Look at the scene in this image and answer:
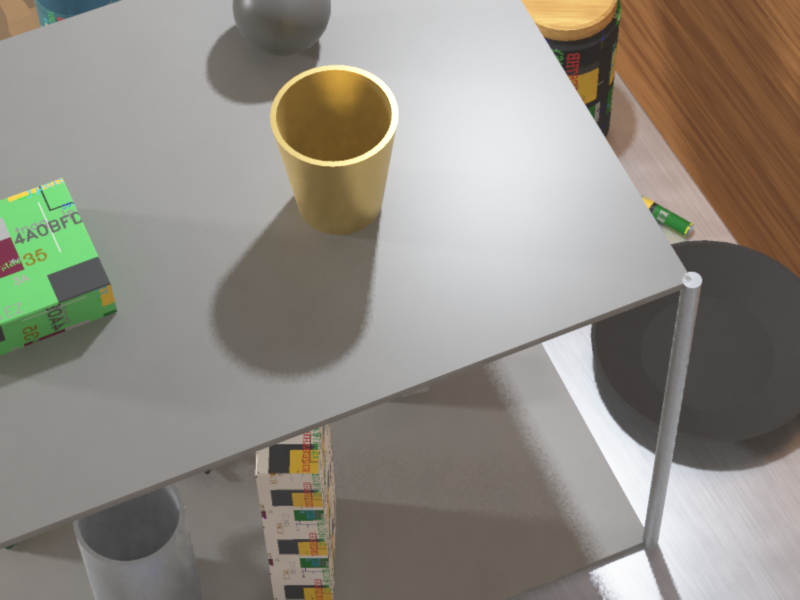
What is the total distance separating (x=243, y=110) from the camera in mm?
1284

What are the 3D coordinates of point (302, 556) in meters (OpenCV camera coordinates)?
(-0.060, 0.157, 1.376)

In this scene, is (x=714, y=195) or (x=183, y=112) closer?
(x=183, y=112)

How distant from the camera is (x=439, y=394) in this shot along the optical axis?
5.025ft

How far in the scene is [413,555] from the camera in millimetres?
1465

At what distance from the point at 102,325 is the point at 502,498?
381 millimetres

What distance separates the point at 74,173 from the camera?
4.140 ft

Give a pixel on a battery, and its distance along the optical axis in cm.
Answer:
(669, 218), 160.4 cm

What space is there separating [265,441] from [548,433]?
0.39 meters

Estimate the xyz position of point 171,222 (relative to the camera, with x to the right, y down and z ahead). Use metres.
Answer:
(-0.127, -0.043, 1.242)

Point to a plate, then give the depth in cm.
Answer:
(725,351), 154.8 cm

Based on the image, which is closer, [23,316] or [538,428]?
[23,316]

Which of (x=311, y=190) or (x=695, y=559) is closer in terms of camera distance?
(x=311, y=190)

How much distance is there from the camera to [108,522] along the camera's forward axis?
55.63 inches

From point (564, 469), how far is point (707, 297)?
174 mm

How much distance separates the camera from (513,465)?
1.50 metres

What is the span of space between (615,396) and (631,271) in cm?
30.1

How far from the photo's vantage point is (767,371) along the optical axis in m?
1.54

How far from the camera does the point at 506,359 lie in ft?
5.07
